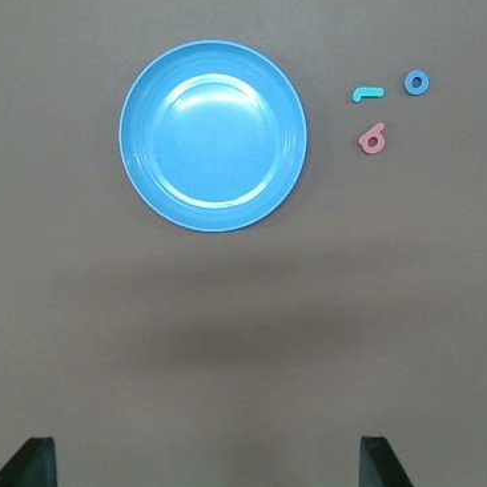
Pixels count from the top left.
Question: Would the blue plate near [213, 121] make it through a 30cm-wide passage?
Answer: Yes

